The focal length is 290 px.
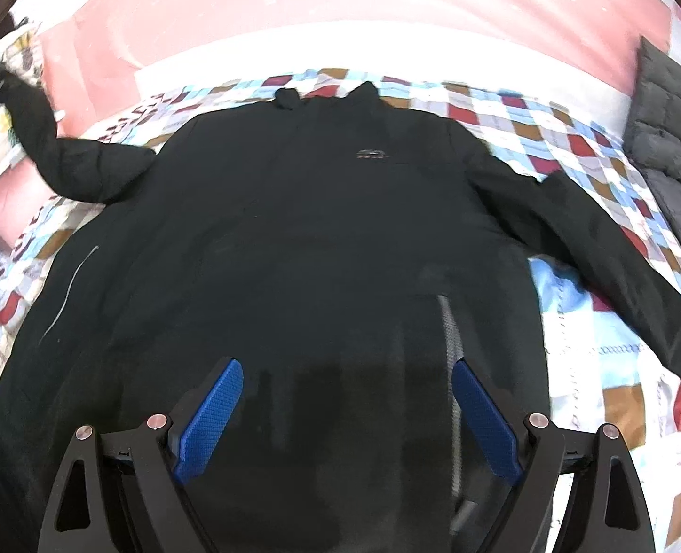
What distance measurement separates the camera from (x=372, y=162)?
30.4cm

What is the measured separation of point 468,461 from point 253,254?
19.7 cm

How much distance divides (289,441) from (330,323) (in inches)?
2.83

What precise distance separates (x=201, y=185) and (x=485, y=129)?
0.503 metres

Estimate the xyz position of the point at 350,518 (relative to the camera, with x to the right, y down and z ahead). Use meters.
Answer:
(0.004, 0.110, 0.098)

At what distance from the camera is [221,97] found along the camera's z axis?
0.563 metres

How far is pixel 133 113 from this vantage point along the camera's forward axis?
57.8 cm

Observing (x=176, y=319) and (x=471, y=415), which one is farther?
(x=176, y=319)

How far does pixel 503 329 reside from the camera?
16.8 centimetres

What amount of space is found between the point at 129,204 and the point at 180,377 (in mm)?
246

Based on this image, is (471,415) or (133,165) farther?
(133,165)

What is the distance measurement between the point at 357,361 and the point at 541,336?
0.444 ft

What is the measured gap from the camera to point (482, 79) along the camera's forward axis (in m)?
0.543

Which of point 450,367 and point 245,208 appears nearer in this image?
point 450,367

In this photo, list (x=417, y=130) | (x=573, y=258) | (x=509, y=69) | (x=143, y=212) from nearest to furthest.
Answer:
(x=573, y=258) < (x=143, y=212) < (x=417, y=130) < (x=509, y=69)

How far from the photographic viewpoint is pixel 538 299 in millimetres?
189

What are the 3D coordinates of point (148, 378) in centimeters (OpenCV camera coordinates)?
(-12.0, 6.3, 14.4)

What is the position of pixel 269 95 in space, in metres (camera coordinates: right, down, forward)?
(-0.160, -0.409, 0.548)

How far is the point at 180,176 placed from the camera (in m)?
0.290

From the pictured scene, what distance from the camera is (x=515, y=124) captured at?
481mm

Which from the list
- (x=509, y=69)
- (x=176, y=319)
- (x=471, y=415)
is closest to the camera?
(x=471, y=415)

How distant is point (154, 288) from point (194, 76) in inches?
32.48

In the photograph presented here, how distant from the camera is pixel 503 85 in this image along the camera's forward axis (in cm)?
53.6
